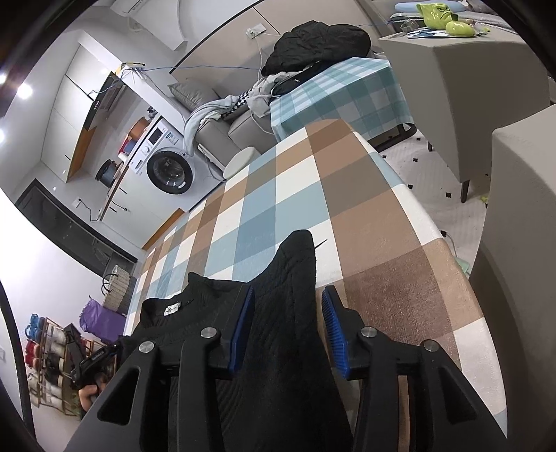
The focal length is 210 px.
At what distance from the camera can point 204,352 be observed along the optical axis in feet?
0.217

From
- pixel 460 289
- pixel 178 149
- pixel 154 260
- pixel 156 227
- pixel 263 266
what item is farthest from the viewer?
pixel 156 227

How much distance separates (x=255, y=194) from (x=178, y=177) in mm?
2278

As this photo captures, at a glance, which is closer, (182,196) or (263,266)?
(263,266)

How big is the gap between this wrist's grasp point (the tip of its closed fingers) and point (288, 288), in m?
0.044

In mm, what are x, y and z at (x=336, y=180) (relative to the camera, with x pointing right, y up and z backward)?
(56, 70, -231)

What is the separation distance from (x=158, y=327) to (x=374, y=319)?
329 mm

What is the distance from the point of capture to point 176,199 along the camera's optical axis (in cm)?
233.5

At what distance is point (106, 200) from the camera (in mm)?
2256

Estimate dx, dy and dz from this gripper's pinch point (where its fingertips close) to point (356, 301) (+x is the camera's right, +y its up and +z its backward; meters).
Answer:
(0.049, -0.007, -0.018)

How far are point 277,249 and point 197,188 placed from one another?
2.348 metres

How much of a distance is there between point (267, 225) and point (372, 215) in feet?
0.444

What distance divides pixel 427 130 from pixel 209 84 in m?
2.312

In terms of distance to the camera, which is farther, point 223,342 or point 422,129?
point 422,129

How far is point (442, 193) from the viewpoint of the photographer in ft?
2.045

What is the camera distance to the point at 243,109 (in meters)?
1.604

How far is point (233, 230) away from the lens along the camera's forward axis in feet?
1.049

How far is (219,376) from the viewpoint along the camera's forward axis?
6.3 cm

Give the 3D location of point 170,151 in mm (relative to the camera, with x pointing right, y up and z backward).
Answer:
(-1214, 953, -1830)

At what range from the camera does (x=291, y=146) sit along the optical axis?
35.8cm

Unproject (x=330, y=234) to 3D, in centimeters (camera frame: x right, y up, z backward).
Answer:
(4.1, 0.8, -19.6)

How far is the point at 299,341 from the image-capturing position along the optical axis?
0.463ft

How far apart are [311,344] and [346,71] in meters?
1.256

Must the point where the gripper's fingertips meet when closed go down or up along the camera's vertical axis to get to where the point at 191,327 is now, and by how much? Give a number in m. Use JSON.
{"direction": "down", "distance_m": 0.070}

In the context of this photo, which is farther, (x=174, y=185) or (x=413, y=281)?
(x=174, y=185)

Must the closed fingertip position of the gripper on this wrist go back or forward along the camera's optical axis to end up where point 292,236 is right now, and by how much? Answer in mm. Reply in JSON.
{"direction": "forward", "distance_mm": 79}

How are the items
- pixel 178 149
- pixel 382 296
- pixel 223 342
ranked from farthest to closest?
pixel 178 149 > pixel 382 296 > pixel 223 342
